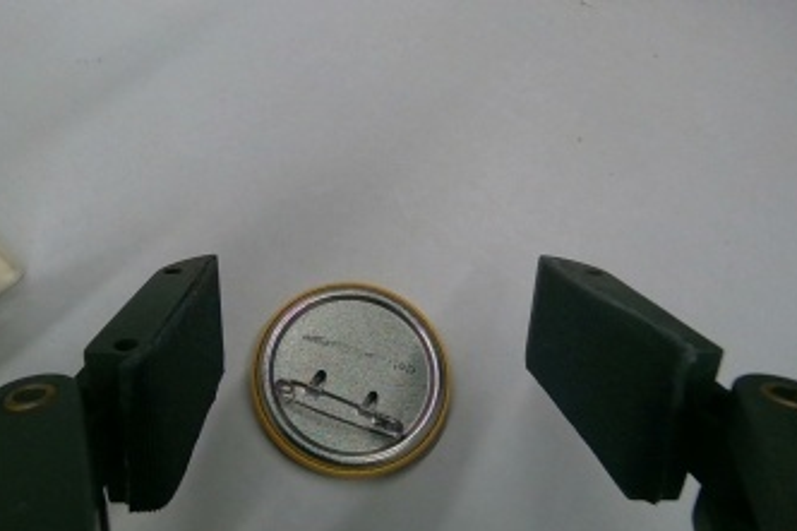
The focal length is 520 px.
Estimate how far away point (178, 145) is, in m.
0.141
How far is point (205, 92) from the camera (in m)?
0.149
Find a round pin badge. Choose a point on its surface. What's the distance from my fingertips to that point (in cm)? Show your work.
Where the fingertips would meet: pixel (389, 298), depth ≈ 11.2 cm
Round pin badge: pixel (351, 380), depth ≈ 11.7 cm
Forward = object depth − fingertip depth = 11.7 − 11.2 = 0.5 cm
Right of the fingertips ≈ -0.8 cm
Down from the fingertips ≈ 1.9 cm
Distance = √(forward² + right² + down²) = √(0.5² + (-0.8)² + 1.9²) = 2.1 cm
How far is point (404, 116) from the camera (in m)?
0.154
